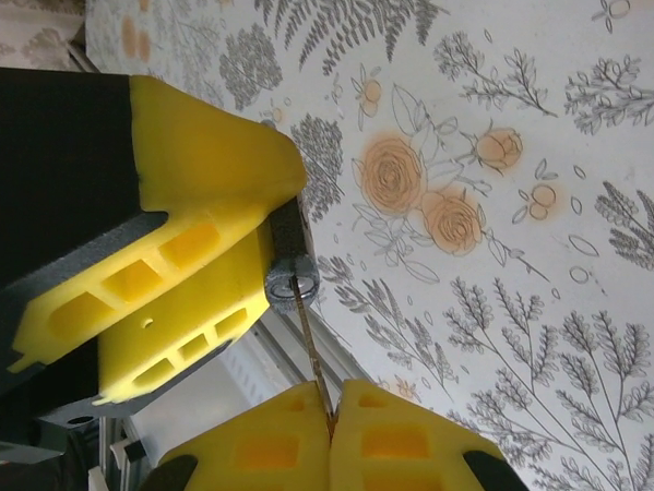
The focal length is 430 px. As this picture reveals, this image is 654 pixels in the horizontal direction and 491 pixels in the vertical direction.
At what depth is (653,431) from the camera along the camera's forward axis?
151 millimetres

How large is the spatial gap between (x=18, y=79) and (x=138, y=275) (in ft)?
0.147

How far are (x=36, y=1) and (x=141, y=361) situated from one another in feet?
2.110

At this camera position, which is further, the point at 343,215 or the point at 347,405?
the point at 343,215

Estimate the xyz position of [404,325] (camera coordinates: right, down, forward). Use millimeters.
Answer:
(41, 43, 228)

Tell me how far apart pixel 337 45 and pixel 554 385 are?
191 mm

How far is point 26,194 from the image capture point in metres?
0.068

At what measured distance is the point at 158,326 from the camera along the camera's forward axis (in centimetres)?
10.8

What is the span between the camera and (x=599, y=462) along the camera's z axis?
166mm

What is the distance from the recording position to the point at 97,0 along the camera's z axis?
1.546ft

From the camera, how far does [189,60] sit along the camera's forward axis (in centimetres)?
34.3

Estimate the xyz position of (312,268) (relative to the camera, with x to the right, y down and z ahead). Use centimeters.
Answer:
(-0.3, 0.5, 9.7)

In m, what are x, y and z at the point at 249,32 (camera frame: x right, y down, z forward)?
(-0.051, -0.141, 0.278)

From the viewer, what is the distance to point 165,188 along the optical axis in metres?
0.072

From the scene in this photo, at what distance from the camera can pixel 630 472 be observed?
0.521 ft

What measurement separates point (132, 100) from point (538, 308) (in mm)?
162

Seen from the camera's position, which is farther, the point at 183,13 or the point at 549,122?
the point at 183,13

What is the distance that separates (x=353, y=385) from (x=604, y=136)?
0.124 m

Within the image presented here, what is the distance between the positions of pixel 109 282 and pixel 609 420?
7.04 inches

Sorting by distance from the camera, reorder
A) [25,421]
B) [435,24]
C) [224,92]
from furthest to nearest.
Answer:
[224,92] → [435,24] → [25,421]

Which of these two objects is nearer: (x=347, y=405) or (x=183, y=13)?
(x=347, y=405)

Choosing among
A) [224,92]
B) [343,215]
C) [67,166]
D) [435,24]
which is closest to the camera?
[67,166]

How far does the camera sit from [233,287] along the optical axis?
0.369 ft
